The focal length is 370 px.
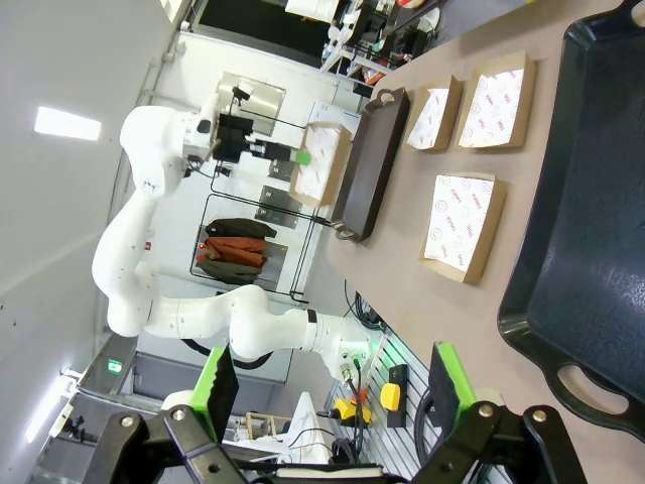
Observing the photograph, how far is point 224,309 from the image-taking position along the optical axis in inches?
36.13

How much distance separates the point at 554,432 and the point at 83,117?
10.607 feet

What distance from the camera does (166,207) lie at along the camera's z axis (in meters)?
3.909

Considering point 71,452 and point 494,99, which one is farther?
point 71,452

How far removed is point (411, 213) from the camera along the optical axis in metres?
0.675

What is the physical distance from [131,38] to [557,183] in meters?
3.620

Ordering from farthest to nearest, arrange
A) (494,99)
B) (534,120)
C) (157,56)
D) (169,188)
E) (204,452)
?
(157,56)
(169,188)
(494,99)
(534,120)
(204,452)

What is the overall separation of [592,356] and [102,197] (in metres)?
3.812

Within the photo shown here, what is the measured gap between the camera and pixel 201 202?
3.982 m

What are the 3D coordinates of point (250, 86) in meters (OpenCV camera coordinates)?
(-0.851, -1.922, 3.917)

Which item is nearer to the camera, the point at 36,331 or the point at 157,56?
the point at 36,331

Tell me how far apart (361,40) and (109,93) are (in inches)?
90.07

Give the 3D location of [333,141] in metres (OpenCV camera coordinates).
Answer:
(0.016, -0.183, 0.596)

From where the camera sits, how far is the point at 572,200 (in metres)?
0.318

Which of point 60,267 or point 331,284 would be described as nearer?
point 60,267

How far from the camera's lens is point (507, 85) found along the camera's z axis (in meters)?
0.447

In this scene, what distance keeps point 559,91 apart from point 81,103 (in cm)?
306.4

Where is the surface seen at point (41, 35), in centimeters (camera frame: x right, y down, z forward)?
(-171.6, -131.0, 144.8)

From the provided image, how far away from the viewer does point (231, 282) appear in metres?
4.117

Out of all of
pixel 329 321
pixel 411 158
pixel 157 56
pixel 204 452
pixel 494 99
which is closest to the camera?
pixel 204 452

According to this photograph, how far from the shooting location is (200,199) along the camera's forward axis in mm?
3974

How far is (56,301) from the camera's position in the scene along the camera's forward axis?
2527 mm

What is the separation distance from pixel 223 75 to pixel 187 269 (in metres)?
2.323
